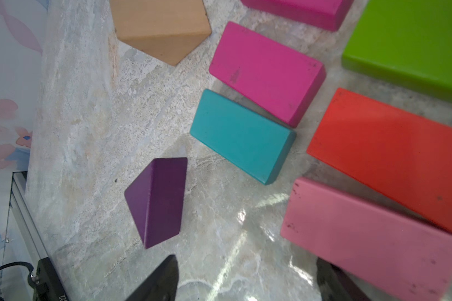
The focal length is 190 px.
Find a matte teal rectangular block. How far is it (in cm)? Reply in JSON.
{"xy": [251, 140], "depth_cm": 10.0}
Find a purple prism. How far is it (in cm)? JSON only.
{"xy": [154, 194], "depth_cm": 12.2}
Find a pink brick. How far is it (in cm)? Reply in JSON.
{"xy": [404, 255], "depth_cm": 7.1}
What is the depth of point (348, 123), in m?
0.077
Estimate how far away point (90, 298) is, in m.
0.224
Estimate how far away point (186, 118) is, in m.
0.143
